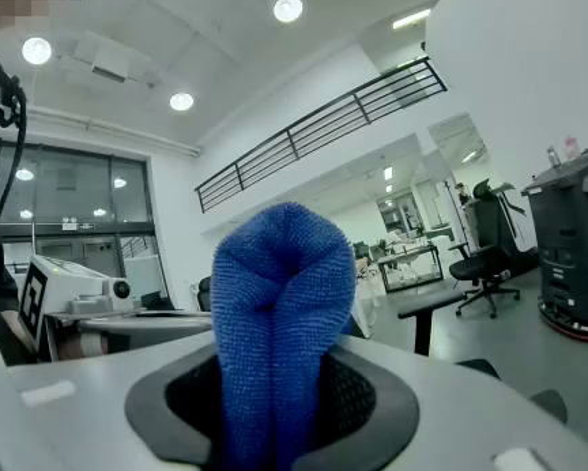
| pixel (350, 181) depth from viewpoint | 4.69 m |
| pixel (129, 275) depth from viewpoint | 3.57 m |
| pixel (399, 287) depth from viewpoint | 3.29 m |
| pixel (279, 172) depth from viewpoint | 4.11 m |
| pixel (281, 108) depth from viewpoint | 4.10 m |
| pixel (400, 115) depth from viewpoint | 2.97 m |
